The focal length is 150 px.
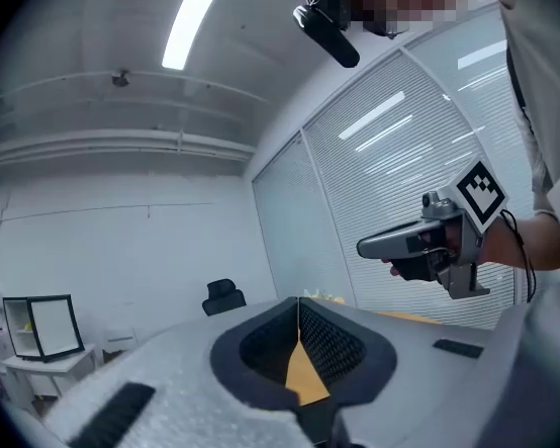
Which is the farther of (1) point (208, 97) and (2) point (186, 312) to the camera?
(1) point (208, 97)

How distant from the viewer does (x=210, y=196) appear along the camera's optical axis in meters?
2.141

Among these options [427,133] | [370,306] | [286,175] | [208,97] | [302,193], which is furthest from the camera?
[208,97]

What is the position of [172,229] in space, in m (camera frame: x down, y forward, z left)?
(0.063, 1.732, 1.349)

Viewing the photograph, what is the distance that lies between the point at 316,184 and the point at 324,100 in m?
0.789

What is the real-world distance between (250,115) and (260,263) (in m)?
2.391

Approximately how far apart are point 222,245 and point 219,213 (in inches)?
17.85

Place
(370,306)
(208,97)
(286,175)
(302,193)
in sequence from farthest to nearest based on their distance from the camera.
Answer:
(208,97), (286,175), (302,193), (370,306)

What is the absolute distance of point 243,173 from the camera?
8.248ft

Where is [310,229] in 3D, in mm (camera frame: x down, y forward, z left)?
(48, 1401, -287)

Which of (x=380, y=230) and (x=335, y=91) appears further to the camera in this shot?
(x=335, y=91)

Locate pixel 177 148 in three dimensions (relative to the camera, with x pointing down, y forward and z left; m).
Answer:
(-0.915, 1.598, 1.270)

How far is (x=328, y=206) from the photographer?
1.214 m

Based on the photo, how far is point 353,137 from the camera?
99.2 centimetres

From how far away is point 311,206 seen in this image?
1376 millimetres

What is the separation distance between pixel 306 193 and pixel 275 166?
63.8cm

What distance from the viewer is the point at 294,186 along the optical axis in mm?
1540

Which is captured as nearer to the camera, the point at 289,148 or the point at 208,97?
the point at 289,148

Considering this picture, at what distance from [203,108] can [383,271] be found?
9.061ft

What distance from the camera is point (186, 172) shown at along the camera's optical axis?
6.695ft

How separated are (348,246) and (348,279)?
0.899 feet

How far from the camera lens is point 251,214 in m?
2.325

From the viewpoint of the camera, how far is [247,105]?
2.202 metres
